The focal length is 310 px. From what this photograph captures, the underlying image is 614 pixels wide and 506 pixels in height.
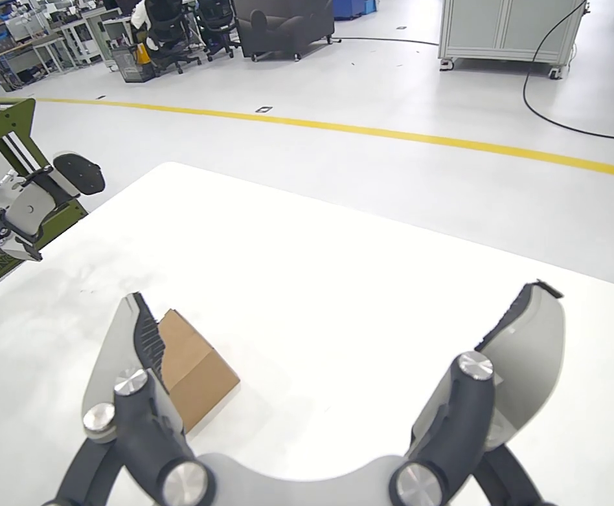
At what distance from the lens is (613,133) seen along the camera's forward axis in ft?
5.507

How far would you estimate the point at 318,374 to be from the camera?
0.347 meters

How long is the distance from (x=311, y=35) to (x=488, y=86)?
2.169 m

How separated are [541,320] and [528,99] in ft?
8.969

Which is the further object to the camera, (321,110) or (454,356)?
(321,110)

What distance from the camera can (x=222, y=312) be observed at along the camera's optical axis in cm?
43.2

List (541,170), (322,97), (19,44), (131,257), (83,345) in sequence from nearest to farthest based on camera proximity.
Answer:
(83,345) < (131,257) < (541,170) < (322,97) < (19,44)

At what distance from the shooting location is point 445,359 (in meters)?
0.333

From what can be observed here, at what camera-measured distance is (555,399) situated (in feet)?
0.926

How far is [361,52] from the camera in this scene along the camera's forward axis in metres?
3.509

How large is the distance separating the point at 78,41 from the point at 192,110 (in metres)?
3.597

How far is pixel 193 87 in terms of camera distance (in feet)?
11.371

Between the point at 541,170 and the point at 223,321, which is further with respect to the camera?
the point at 541,170

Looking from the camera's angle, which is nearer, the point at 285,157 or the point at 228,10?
the point at 285,157

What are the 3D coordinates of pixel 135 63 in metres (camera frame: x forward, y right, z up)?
(3.920, -2.142, 2.347)

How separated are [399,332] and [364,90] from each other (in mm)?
2730

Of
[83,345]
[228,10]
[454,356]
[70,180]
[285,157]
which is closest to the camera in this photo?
[454,356]

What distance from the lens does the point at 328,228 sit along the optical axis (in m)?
0.512

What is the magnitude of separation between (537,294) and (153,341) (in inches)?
4.92

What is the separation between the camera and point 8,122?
2.814 feet

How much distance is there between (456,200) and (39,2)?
6839mm

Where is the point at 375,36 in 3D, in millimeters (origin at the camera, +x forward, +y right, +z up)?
(3875, 817, 2646)

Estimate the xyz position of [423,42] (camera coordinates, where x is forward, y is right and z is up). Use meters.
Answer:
(3.437, 1.257, 2.306)
